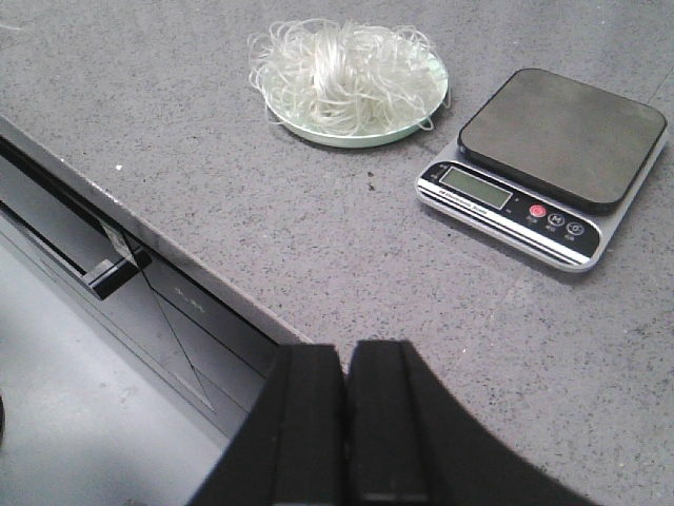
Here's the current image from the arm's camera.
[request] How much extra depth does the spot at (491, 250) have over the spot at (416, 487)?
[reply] by 329 mm
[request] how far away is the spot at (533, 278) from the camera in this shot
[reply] I'd say 384 mm.
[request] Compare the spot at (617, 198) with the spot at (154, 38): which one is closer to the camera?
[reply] The spot at (617, 198) is in front.
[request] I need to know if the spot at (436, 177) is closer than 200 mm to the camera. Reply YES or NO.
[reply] NO
